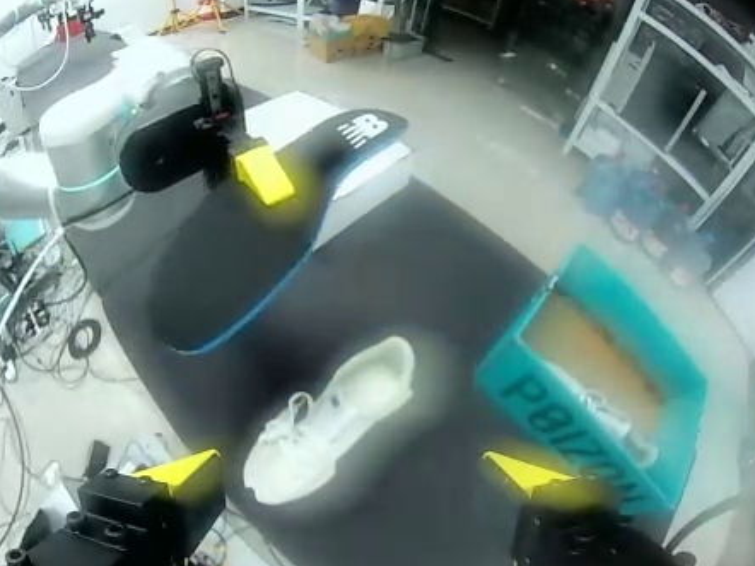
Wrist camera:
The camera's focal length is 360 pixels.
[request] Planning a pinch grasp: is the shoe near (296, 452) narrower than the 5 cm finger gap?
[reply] no
